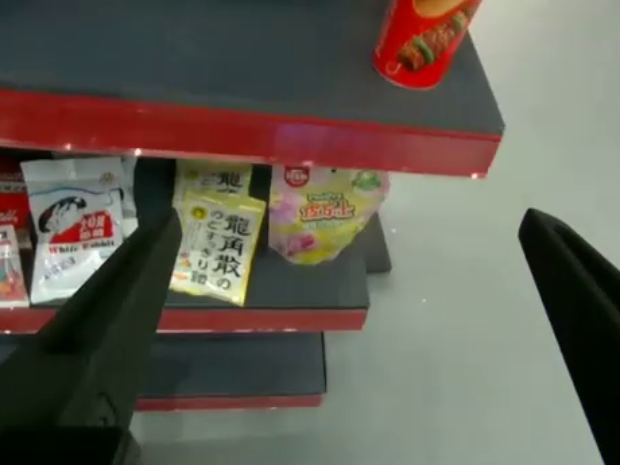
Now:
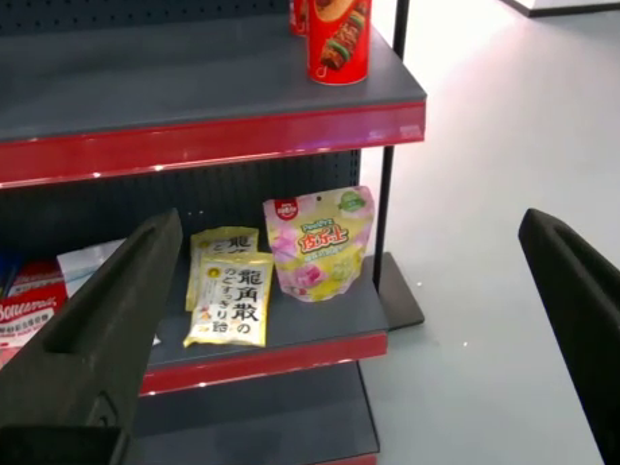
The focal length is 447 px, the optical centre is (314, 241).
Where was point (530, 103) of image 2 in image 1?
[553, 53]
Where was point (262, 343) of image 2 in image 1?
[240, 301]
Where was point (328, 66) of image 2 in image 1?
[403, 64]
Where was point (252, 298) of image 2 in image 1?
[237, 251]
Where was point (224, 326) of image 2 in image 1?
[203, 278]
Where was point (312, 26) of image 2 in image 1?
[399, 11]
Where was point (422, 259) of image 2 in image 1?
[404, 204]
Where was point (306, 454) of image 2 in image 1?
[257, 385]
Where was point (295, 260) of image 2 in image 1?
[292, 226]
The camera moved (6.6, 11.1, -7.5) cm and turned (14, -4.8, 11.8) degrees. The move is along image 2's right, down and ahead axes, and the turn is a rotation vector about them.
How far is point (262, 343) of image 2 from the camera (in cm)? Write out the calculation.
Same point in image 1: (240, 301)
Lens distortion: small
Without the rotation = (240, 301) rotated by (-14, 4.8, -11.8) degrees = (300, 428)
Parallax in y = 428 - 343 = 85 px
Pixels from centre = 428 - 241 = 187 px
Depth = (focal length · move down - pixels from centre · move ahead) / parallax = (447 · 11.1 - 187 · (-7.5)) / 85 = (4961.7 - (-1402.5)) / 85 = 6364.2 / 85 = 74.9 cm
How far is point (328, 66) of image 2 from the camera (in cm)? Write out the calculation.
Same point in image 1: (403, 64)
Lens distortion: small
Without the rotation = (403, 64) rotated by (-14, 4.8, -11.8) degrees = (410, 162)
Parallax in y = 162 - 66 = 96 px
Pixels from centre = 162 - 241 = -79 px
Depth = (focal length · move down - pixels from centre · move ahead) / parallax = (447 · 11.1 - (-79) · (-7.5)) / 96 = (4961.7 - 592.5) / 96 = 4369.2 / 96 = 45.5 cm
